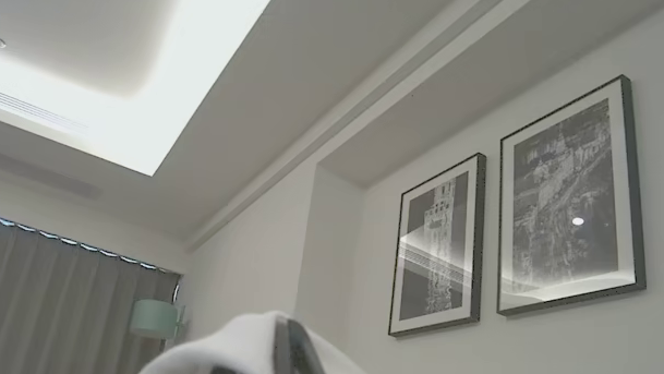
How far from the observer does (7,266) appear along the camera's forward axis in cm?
336.3

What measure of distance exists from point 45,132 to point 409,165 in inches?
82.51

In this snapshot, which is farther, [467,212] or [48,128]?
[48,128]

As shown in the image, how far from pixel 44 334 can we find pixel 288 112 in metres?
2.29

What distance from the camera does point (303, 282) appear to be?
228.3 cm

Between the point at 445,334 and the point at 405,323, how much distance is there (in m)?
0.20

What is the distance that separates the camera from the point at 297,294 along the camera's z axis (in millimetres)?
2242

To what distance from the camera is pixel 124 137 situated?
3.24 m

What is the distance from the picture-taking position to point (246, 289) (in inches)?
108.48

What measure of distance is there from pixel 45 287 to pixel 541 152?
126.52 inches

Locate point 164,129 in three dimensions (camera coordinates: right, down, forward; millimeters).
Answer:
(-952, -330, 3039)

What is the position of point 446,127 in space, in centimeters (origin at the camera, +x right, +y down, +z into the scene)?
(43.5, -22.2, 222.0)

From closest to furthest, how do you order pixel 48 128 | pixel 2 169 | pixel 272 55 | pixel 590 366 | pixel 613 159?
pixel 590 366 → pixel 613 159 → pixel 272 55 → pixel 48 128 → pixel 2 169

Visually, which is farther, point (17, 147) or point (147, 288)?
point (147, 288)

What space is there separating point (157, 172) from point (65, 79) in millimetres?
720

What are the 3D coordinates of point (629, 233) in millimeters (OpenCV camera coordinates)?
(726, 120, 1395)

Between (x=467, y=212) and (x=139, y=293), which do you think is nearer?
(x=467, y=212)

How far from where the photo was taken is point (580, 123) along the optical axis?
1680mm

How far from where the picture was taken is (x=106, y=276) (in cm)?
372.5

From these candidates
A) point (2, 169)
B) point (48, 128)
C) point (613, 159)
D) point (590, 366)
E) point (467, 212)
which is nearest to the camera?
point (590, 366)

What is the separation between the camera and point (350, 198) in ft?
8.51

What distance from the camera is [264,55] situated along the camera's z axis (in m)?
2.34

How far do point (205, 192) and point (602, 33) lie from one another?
7.644ft
